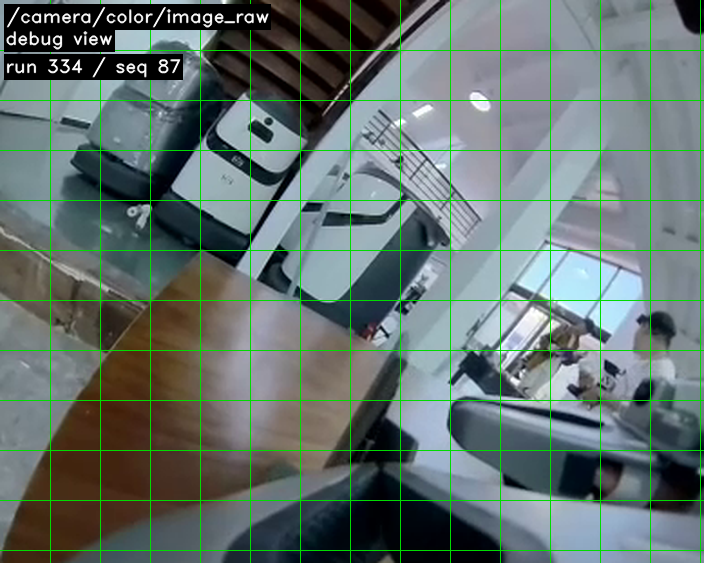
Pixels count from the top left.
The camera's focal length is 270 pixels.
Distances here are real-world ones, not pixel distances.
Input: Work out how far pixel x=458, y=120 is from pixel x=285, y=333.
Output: Pixel x=458, y=120 and pixel x=285, y=333 are 574cm apart.
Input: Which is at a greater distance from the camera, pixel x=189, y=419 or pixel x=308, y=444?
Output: Between pixel x=189, y=419 and pixel x=308, y=444, the more distant from the lens is pixel x=308, y=444.
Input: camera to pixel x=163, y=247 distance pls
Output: The depth of pixel x=163, y=247 is 136cm.
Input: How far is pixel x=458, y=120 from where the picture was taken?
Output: The depth of pixel x=458, y=120 is 473cm.
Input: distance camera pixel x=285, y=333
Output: Measured from the camera, pixel x=285, y=333 is 42cm away.
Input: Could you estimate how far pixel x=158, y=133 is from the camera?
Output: Pixel x=158, y=133 appears at a camera distance of 142cm.
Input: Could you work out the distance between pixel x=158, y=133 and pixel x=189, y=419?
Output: From pixel x=158, y=133 to pixel x=189, y=419 it is 191cm.
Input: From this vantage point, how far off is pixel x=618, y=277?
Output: The camera is separated from pixel x=618, y=277 by 436cm.
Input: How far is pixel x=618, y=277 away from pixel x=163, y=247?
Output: The vector from pixel x=618, y=277 to pixel x=163, y=247 has a length of 724cm.
